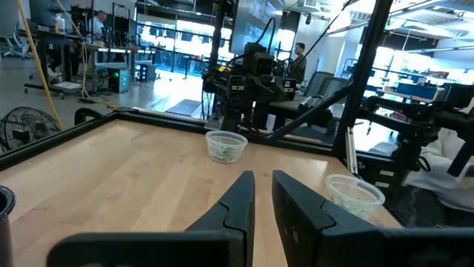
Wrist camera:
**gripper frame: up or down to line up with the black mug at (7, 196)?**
down

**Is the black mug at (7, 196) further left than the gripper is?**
Yes.

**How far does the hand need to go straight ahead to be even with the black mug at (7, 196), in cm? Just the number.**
9.3

